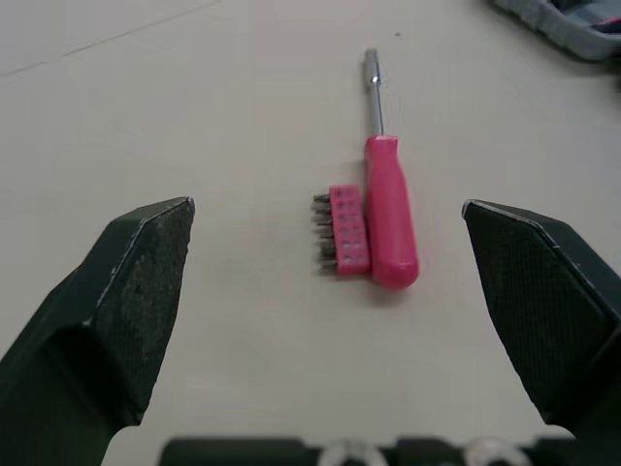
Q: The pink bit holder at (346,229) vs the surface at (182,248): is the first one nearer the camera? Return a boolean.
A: false
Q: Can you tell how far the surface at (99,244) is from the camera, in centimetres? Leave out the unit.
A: 6.6
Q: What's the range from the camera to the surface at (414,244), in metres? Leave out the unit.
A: 0.183
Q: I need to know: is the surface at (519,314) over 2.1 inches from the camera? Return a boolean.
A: true
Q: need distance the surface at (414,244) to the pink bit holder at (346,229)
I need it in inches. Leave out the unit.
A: 1.4
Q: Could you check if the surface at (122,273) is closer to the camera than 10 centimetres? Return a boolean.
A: true
